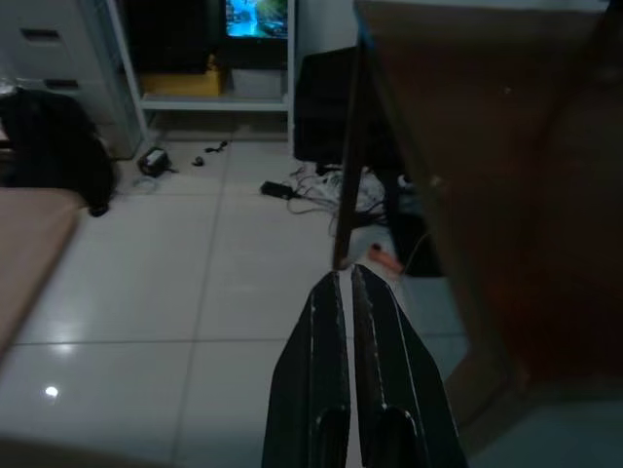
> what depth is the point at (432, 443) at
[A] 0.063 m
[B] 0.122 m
[A]
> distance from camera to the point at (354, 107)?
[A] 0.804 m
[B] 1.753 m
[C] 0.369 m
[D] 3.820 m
[A]
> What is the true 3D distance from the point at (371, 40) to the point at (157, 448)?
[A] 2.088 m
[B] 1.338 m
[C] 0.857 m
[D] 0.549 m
[C]
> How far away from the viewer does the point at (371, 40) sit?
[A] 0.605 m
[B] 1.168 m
[A]
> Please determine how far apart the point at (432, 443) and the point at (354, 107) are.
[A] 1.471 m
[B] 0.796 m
[B]
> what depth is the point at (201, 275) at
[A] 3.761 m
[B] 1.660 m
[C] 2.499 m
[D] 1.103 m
[D]
